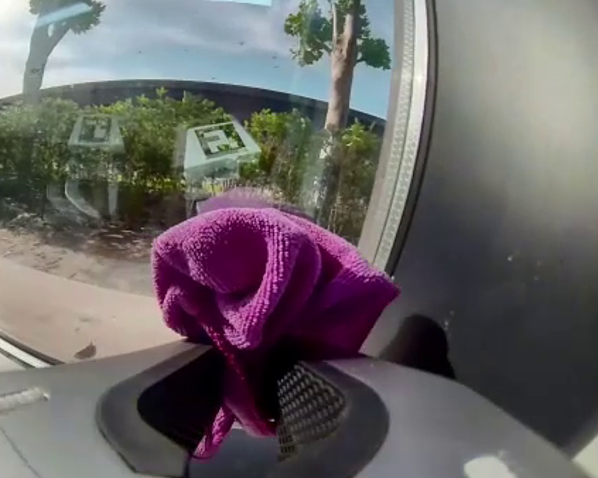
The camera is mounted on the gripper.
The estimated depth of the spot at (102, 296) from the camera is 13.5 inches.
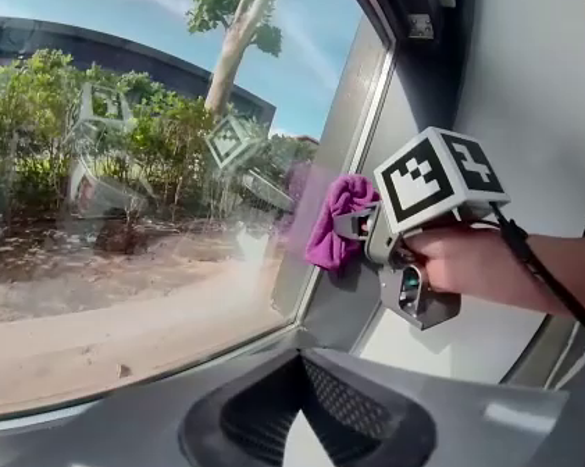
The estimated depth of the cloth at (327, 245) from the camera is 11.9 inches.
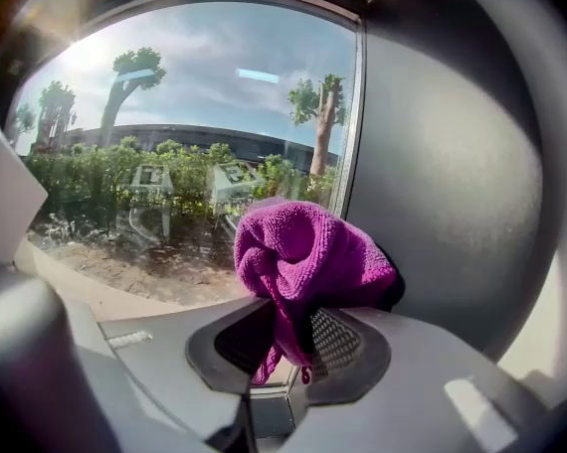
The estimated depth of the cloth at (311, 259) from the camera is 3.1 inches.
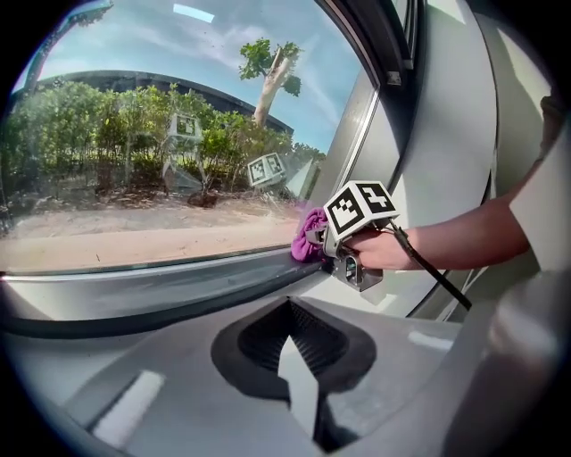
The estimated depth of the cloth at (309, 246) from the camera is 12.7 inches.
